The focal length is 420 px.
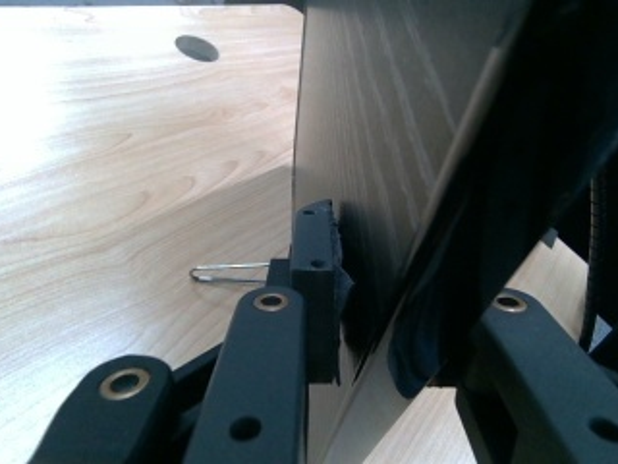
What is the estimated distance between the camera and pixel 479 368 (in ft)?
0.238

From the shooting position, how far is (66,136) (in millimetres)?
328

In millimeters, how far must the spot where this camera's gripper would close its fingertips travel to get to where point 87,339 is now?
200

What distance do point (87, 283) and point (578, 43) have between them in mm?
285

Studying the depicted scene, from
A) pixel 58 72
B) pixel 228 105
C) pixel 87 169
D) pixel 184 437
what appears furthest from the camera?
pixel 228 105

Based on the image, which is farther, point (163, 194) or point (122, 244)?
point (163, 194)

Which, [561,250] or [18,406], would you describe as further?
[561,250]

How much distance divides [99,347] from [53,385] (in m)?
0.029

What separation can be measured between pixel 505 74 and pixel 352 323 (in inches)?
2.54

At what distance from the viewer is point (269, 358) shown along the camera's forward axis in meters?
0.063

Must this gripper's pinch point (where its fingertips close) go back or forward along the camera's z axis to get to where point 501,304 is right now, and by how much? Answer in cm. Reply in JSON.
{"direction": "back", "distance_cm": 3.6}

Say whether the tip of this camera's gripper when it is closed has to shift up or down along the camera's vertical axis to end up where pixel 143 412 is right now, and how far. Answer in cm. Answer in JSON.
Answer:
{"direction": "down", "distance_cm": 1.6}

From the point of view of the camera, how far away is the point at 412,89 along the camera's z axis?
63 mm

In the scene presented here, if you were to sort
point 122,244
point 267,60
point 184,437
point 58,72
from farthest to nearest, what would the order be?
point 267,60, point 58,72, point 122,244, point 184,437

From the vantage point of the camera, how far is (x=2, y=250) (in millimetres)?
257

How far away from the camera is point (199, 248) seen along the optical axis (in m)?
0.313

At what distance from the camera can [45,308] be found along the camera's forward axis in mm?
246

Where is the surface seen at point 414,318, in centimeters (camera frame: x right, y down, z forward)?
(1.7, 1.3, 6.5)

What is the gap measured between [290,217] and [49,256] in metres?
0.183

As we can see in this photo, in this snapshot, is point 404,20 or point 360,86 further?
point 360,86

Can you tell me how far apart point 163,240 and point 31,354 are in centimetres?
10.7

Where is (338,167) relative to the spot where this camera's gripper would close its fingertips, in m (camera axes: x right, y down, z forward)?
(-0.003, -0.028, 0.022)

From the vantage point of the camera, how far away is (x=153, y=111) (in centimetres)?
38.5

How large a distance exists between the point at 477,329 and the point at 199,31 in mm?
526

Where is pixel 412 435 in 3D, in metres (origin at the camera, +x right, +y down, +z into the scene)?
(0.072, 0.141, 0.287)

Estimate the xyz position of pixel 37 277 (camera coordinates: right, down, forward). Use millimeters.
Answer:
(-163, 27, 255)

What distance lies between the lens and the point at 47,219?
280 mm
